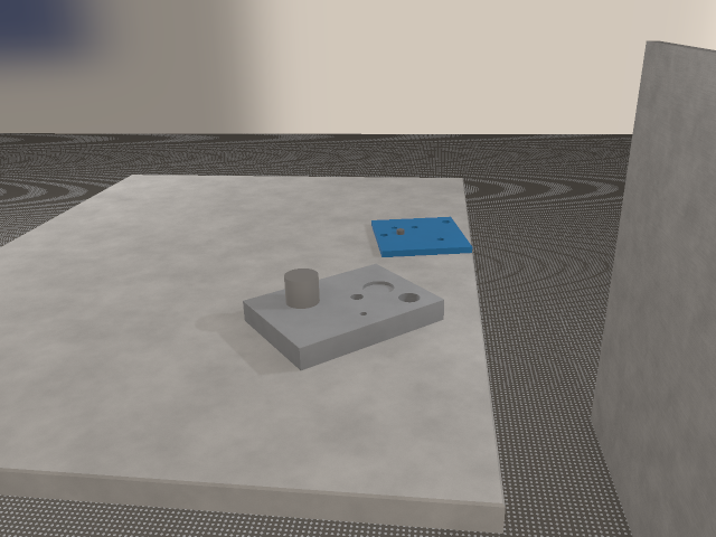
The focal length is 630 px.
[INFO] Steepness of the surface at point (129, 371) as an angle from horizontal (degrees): 0
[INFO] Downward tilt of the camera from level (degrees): 23
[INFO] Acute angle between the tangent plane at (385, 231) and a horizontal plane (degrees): 0
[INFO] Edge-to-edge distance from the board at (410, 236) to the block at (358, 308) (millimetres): 90
